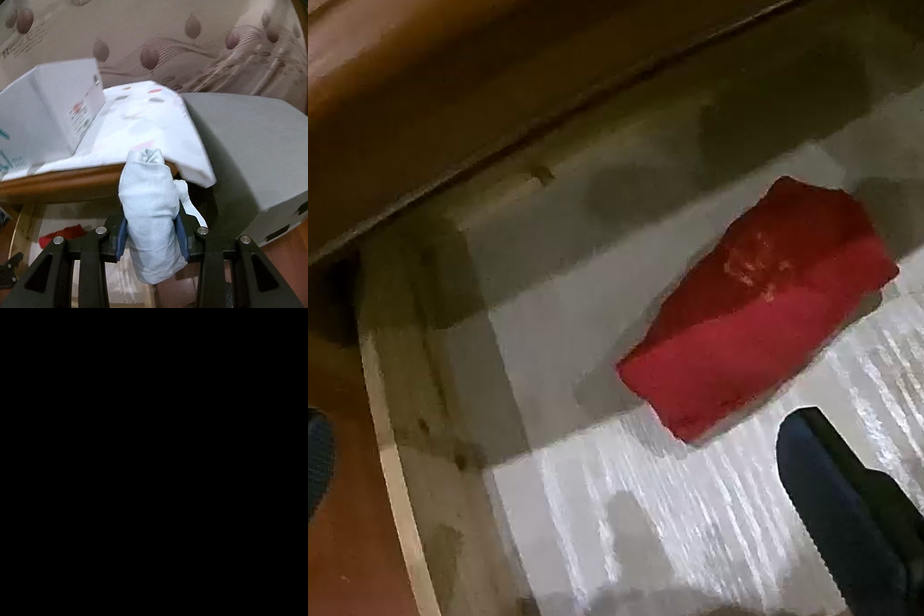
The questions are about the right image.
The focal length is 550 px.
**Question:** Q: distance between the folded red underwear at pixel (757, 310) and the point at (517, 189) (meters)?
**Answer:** Roughly 0.172 meters

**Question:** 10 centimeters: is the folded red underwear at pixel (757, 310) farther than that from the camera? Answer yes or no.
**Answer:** Yes

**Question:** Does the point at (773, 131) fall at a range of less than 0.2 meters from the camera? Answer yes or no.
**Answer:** No

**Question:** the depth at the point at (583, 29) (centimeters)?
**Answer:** Roughly 12.9 centimeters

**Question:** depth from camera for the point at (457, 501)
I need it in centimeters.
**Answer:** Roughly 23.6 centimeters

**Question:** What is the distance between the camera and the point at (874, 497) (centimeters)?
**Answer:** Roughly 7.9 centimeters

